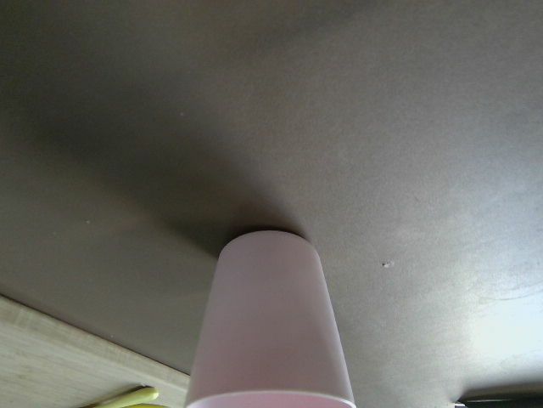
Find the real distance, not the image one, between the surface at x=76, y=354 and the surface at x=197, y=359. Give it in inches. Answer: Looks like 7.4 in.
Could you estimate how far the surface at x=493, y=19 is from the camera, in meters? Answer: Approximately 0.125 m.
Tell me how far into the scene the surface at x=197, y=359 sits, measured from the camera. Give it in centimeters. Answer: It's 17.4 cm away.
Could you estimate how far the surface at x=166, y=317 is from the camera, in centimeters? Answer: Its depth is about 29.5 cm.
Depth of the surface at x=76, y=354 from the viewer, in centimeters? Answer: The camera is 30.8 cm from the surface at x=76, y=354.
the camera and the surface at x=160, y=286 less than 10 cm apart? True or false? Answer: false
